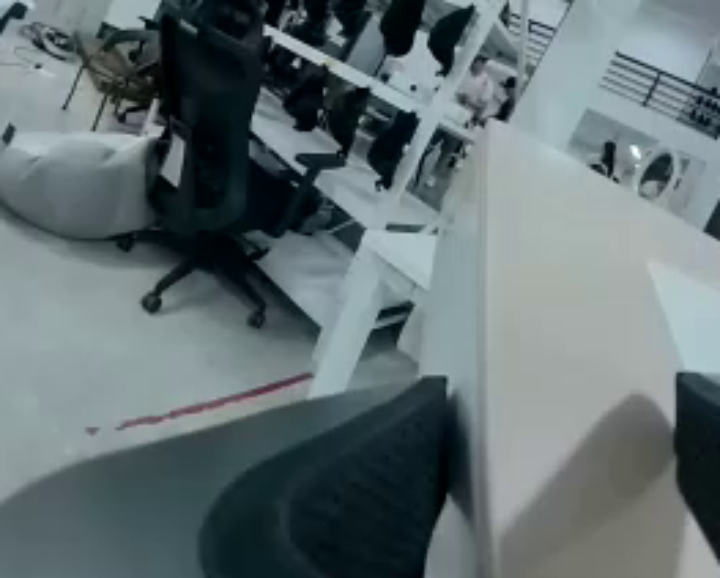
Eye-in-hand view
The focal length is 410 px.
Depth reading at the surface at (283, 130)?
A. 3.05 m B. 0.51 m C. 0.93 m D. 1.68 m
D.
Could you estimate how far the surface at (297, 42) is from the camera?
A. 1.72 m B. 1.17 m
A.
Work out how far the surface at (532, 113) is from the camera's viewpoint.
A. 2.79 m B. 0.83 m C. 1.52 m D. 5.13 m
C.
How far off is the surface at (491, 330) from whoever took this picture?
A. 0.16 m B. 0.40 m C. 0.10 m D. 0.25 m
C.
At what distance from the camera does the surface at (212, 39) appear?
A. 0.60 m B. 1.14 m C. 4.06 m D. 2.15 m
B.
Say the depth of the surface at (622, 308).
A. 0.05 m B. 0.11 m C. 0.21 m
B.
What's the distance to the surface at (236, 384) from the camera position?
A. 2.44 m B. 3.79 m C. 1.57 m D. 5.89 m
C.
